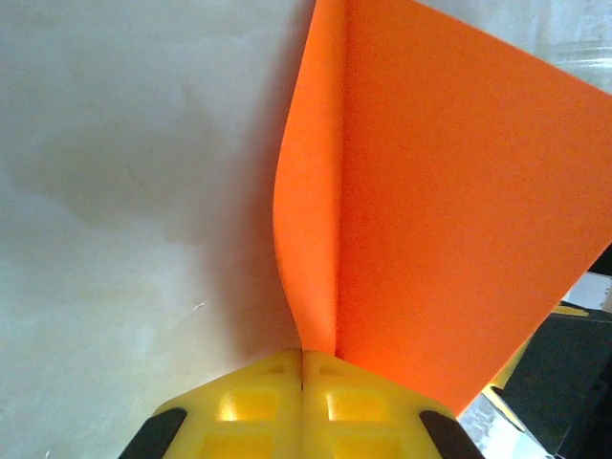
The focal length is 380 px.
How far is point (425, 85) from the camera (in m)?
0.090
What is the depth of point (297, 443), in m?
0.055
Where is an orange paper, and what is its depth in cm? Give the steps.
Position in the image: (443, 195)
Opposite edges: (283, 142), (583, 270)
Apparent size = sqrt((583 - 283)^2 + (270 - 142)^2) = 326 px
Actual size ≈ 8.0 cm
Distance = focal length * actual size / apparent size = 380 * 8.0 / 326 = 9.3 cm
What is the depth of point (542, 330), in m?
0.143
